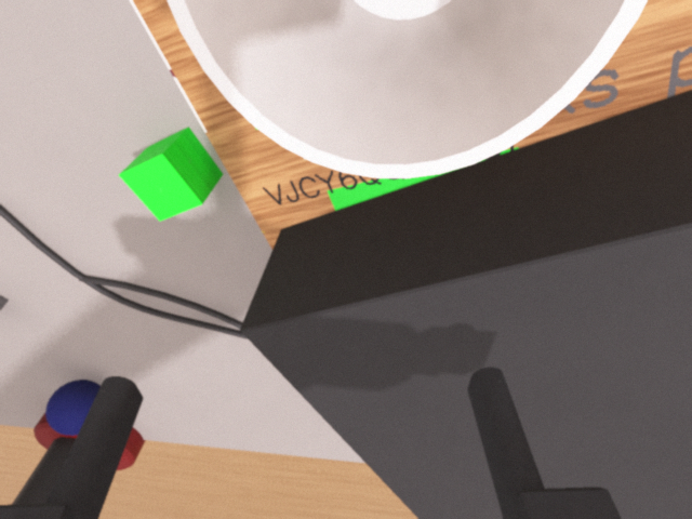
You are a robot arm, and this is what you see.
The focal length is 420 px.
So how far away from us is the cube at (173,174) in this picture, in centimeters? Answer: 15.8 centimeters
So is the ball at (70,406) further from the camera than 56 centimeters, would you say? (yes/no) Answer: no
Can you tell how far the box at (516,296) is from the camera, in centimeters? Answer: 12.2 centimeters
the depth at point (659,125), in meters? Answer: 0.130 meters
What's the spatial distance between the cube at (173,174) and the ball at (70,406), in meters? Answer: 0.236 meters
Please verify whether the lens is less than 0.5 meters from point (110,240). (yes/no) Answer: yes
